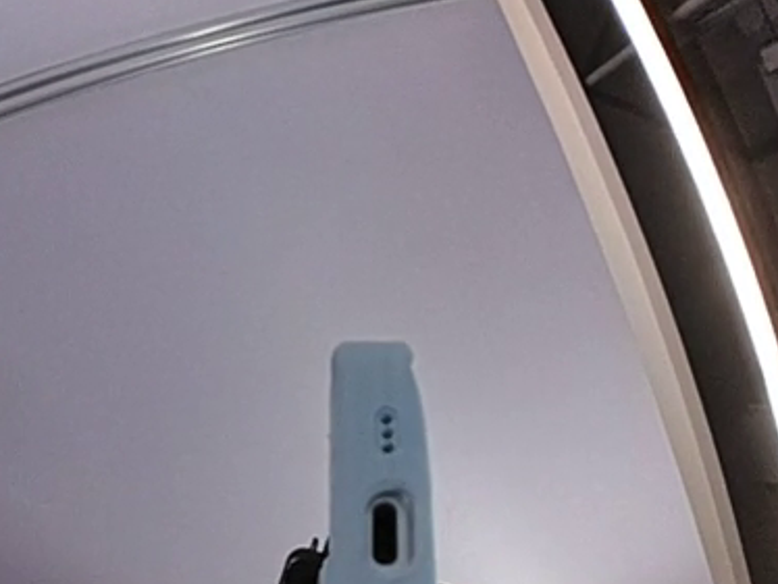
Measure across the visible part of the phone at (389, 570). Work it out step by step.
True size ~ 1.3 cm
Edges: (323, 569), (436, 571)
Size in the image = sqrt((436 - 323)**2 + (571 - 569)**2) = 113 px
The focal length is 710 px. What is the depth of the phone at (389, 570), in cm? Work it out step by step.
Depth = focal length * true size / size in the image = 710 * 1.3 / 113 = 8.2 cm
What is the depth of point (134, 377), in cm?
71.1
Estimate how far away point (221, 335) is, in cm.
74.2
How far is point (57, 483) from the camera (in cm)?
67.1
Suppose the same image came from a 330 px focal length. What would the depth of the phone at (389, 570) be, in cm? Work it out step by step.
Depth = focal length * true size / size in the image = 330 * 1.3 / 113 = 3.8 cm
